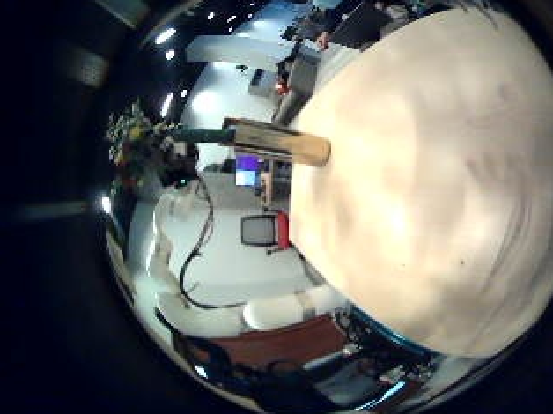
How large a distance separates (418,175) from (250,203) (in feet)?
9.120

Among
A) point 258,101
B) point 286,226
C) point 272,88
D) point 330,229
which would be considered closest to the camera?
point 330,229

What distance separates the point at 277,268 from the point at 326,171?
203.9 cm

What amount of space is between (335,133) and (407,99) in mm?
242

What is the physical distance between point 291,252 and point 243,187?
1508 mm

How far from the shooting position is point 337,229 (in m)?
0.341

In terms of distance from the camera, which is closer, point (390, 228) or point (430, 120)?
point (430, 120)

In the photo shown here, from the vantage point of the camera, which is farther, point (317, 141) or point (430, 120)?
point (317, 141)

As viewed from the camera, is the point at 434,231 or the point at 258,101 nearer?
the point at 434,231

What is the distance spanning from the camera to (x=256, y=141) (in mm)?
333

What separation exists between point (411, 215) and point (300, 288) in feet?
6.975

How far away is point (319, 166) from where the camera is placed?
1.359 ft

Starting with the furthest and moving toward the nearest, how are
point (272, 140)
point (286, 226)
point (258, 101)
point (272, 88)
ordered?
1. point (258, 101)
2. point (272, 88)
3. point (286, 226)
4. point (272, 140)

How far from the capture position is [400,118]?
0.420 feet

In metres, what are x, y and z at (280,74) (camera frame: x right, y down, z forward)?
(-0.225, -2.734, 2.068)

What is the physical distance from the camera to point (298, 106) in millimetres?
2531

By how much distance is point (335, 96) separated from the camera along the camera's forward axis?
0.330 metres

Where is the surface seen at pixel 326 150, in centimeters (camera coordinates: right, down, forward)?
(14.3, -17.1, 35.8)

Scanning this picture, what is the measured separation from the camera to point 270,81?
2.941m

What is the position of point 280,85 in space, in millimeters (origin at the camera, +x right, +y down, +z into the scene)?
(-179, -2633, 2295)

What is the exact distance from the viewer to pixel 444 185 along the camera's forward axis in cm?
7.6

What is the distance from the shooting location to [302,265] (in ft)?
7.269

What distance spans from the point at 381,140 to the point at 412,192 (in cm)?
12.9
